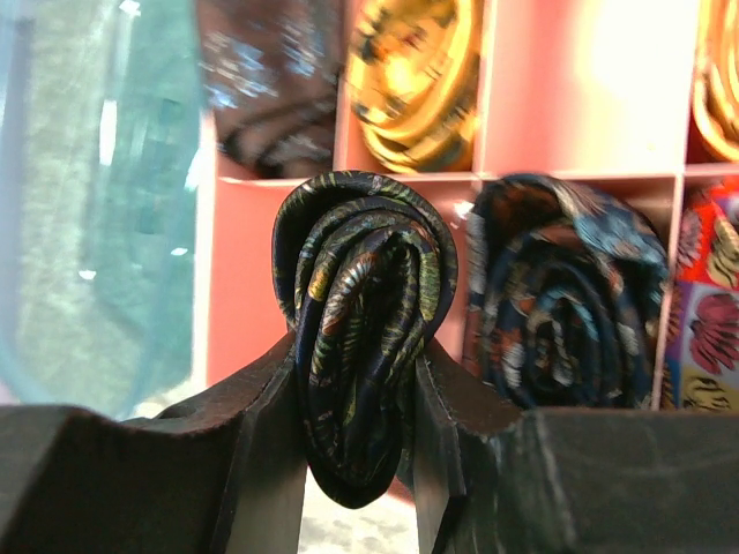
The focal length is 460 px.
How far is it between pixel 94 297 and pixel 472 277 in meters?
0.397

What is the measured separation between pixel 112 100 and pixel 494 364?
0.407m

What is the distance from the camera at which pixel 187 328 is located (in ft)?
1.138

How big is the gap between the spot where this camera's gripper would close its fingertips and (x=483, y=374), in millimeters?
46

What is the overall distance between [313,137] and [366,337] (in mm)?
118

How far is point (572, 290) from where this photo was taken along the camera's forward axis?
14.8 cm

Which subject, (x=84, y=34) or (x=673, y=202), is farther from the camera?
(x=84, y=34)

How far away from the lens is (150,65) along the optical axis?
0.363 metres

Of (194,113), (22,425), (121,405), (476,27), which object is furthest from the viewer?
(121,405)

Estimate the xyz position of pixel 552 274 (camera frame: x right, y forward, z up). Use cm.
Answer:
(5.9, 15.3, 0.0)

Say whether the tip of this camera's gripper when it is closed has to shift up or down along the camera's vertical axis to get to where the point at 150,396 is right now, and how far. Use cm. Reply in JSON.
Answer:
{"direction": "down", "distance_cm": 8.3}

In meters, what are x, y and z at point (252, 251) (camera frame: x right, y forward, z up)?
(-0.060, 0.218, 0.011)

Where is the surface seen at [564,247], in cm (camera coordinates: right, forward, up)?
(6.0, 14.6, 0.9)

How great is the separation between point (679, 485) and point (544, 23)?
7.30 inches

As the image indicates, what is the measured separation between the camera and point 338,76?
0.185 metres

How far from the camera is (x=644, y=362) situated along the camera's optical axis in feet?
0.439

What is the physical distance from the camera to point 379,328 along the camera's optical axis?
0.107m

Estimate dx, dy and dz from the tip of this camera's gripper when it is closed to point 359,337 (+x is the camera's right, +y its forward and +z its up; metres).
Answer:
(0.001, -0.046, 0.004)

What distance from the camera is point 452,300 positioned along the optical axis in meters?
0.110

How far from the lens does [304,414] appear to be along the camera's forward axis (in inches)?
4.21

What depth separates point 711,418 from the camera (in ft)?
0.109

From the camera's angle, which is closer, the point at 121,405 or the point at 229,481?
the point at 229,481

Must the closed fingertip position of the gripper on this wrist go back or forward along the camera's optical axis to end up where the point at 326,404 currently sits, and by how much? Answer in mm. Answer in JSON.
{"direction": "back", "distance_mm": 48}

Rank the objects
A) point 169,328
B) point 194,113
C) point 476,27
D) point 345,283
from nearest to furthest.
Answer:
point 345,283
point 476,27
point 194,113
point 169,328

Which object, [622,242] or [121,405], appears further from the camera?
[121,405]

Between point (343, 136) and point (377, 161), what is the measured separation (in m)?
0.017

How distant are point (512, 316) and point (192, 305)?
10.39 inches
